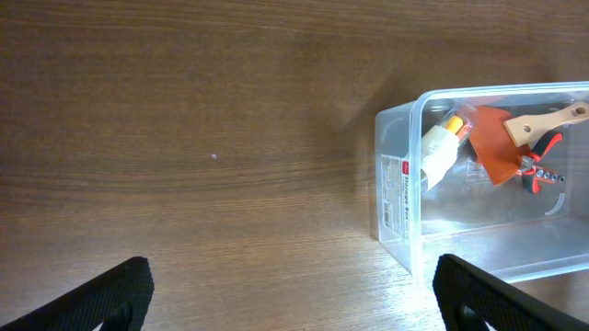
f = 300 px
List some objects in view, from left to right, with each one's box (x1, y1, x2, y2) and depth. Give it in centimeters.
- clear plastic bin: [375, 82, 589, 289]; 40.3 cm
- orange scraper: [469, 106, 530, 186]; 34.7 cm

